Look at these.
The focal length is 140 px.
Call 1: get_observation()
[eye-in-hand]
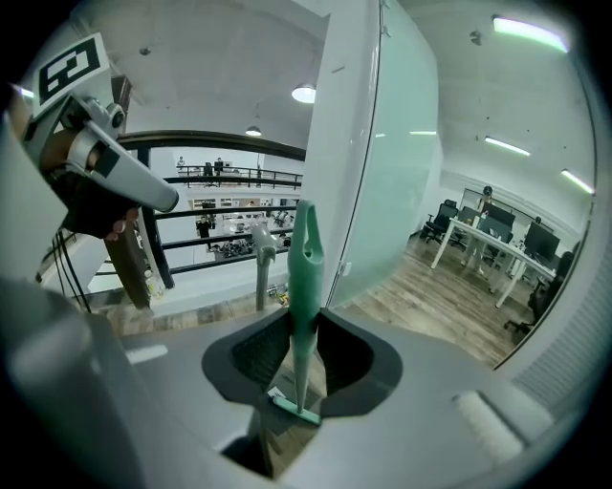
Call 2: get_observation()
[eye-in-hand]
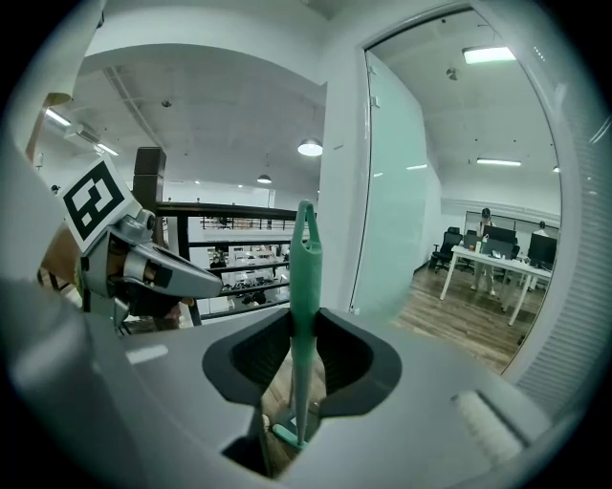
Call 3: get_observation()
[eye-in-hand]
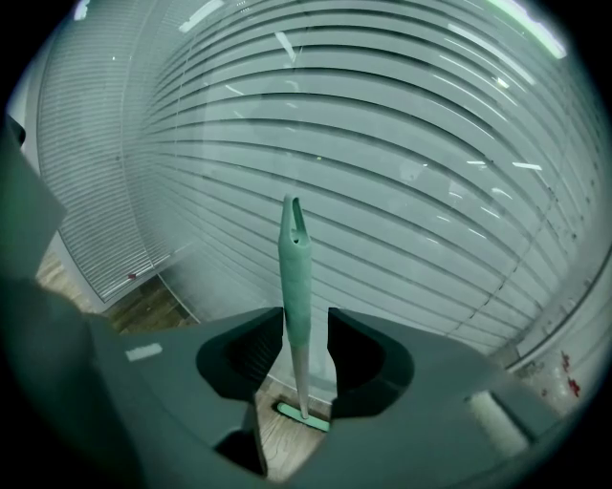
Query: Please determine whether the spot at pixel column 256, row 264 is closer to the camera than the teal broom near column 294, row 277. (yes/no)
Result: no
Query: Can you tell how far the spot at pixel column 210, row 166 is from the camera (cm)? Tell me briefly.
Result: Depth: 14.5 centimeters.
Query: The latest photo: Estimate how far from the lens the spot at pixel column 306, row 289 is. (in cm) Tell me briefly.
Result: Depth: 8.8 centimeters.
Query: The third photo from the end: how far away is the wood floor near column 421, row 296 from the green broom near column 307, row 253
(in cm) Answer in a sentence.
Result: That's roughly 167.0 centimeters.
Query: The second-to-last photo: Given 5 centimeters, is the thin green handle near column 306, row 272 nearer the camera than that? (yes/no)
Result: no
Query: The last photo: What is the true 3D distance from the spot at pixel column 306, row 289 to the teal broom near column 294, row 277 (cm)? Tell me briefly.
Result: Best guess: 1.2 centimeters.
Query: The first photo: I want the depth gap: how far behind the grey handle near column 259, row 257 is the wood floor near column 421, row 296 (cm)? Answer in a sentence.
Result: My estimate is 96.4 centimeters.
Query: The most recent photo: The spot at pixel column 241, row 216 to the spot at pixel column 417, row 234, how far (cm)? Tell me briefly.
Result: Best guess: 17.1 centimeters.
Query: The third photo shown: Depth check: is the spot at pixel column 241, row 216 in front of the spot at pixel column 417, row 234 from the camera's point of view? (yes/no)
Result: no
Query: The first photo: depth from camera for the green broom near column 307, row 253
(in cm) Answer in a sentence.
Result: I'd estimate 9.1 centimeters.
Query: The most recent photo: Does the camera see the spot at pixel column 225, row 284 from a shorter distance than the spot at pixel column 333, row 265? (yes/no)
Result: no
